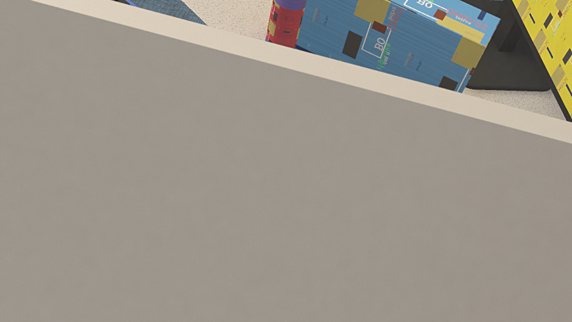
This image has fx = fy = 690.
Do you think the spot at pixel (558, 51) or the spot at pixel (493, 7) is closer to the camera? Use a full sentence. Comparing the spot at pixel (558, 51) with the spot at pixel (493, 7), the nearer to the camera is the spot at pixel (558, 51).
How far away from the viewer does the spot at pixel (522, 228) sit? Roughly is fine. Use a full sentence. The distance from the camera to the spot at pixel (522, 228) is 52 centimetres.
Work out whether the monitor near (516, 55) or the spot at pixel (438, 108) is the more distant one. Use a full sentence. For the monitor near (516, 55) versus the spot at pixel (438, 108), the deeper object is the monitor near (516, 55).
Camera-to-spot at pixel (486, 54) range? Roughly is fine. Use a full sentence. The depth of the spot at pixel (486, 54) is 113 centimetres.
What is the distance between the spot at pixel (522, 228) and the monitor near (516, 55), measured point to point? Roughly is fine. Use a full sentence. The distance of the spot at pixel (522, 228) from the monitor near (516, 55) is about 69 centimetres.
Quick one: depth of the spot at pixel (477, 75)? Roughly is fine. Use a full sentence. The spot at pixel (477, 75) sits 110 centimetres from the camera.
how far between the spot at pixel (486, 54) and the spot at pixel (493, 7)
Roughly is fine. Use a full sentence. The real-world distance between the spot at pixel (486, 54) and the spot at pixel (493, 7) is approximately 14 centimetres.
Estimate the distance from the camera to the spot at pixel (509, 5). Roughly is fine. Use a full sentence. The spot at pixel (509, 5) is at a depth of 109 centimetres.
